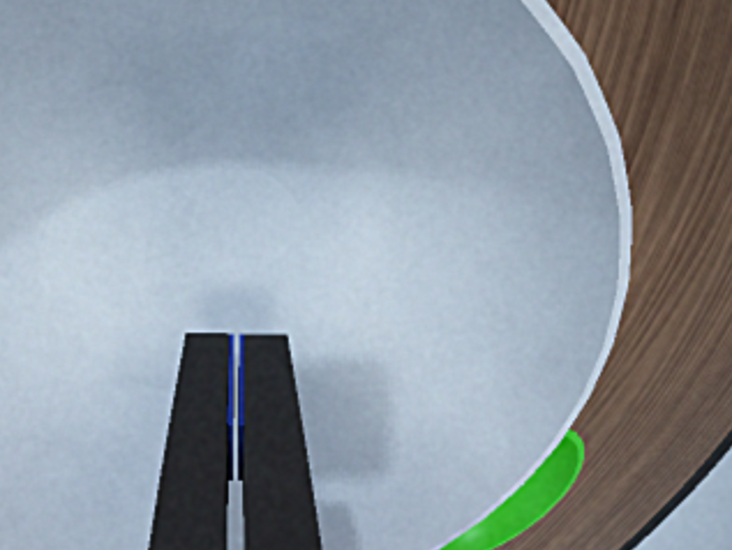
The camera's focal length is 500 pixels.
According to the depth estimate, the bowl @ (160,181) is 4.2 in from the camera.
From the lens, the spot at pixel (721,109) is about 6.2 in away.
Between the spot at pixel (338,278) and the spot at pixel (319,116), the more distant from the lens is the spot at pixel (338,278).
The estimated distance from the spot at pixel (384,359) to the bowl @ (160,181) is 3.1 in.
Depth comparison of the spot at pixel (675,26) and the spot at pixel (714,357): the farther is the spot at pixel (714,357).
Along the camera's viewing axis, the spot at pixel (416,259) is 5.0 in out.
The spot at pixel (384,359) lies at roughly 5.6 in from the camera.
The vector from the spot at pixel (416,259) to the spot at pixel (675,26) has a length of 4.8 in.
